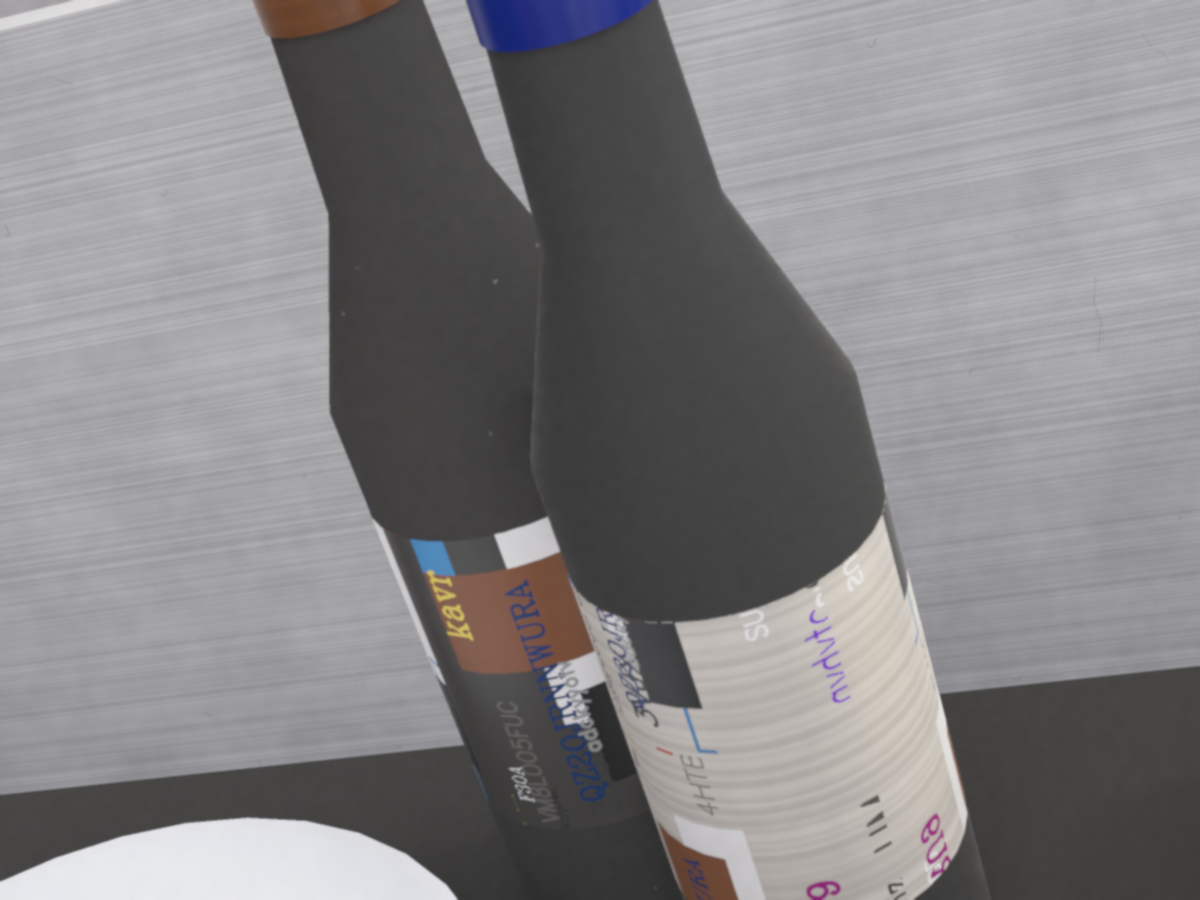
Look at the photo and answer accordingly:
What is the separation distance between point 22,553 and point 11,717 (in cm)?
10.7

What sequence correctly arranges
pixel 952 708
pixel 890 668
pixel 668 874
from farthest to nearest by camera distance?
pixel 952 708 → pixel 668 874 → pixel 890 668

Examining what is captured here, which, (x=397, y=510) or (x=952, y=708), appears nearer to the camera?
(x=397, y=510)

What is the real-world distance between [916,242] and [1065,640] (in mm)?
199

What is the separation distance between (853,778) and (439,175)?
133mm

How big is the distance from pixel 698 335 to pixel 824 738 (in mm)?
79

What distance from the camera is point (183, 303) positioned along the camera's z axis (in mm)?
840

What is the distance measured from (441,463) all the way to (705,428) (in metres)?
0.07

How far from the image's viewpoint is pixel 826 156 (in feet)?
2.46

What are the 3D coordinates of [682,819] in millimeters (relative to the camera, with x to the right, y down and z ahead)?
(15, 69, 368)

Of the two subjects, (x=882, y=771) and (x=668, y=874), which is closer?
(x=882, y=771)

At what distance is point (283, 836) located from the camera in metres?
0.42

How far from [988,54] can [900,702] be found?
0.42 meters

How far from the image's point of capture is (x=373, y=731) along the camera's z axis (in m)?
0.95

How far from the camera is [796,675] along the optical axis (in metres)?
0.34

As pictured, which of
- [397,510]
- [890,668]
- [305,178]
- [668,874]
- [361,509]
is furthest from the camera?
[361,509]

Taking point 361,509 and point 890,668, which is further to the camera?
point 361,509

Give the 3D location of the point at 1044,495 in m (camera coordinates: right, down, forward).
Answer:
(0.183, 0.019, 0.810)

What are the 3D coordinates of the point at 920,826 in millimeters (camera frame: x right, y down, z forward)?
(60, 70, 368)

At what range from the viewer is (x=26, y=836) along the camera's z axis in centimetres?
54.7

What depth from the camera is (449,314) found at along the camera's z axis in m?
0.37

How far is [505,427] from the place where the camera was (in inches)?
14.59

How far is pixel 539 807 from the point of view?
0.42 metres
